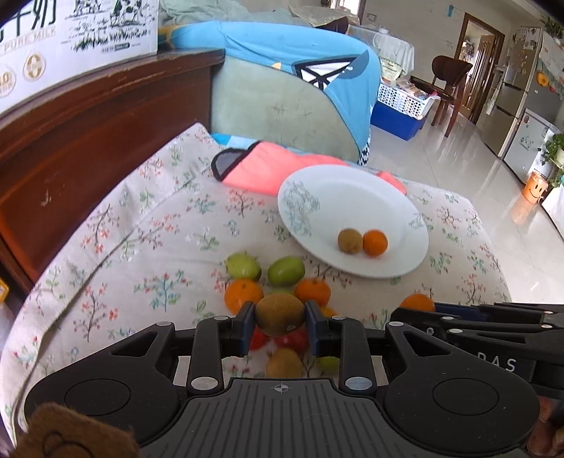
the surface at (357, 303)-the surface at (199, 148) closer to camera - the surface at (357, 303)
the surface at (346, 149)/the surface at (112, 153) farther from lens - the surface at (346, 149)
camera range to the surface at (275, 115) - 46.7 cm
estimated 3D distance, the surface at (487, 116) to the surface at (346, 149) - 353.5 cm
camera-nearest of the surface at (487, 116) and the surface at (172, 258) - the surface at (172, 258)
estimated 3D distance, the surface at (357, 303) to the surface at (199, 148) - 34.6 cm
